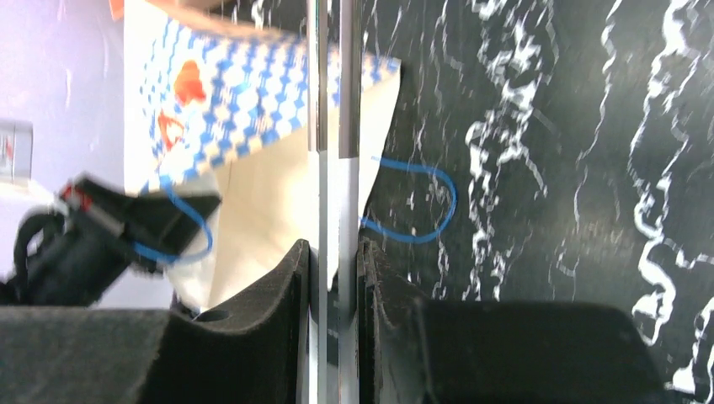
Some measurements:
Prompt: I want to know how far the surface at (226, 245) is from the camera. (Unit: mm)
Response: ~407mm

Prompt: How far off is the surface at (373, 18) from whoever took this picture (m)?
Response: ~0.387m

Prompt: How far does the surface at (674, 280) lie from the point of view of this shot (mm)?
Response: ~273mm

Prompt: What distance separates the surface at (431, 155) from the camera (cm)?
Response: ~37.5cm

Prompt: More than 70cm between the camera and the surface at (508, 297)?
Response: Nope

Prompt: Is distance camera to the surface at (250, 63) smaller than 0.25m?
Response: Nope

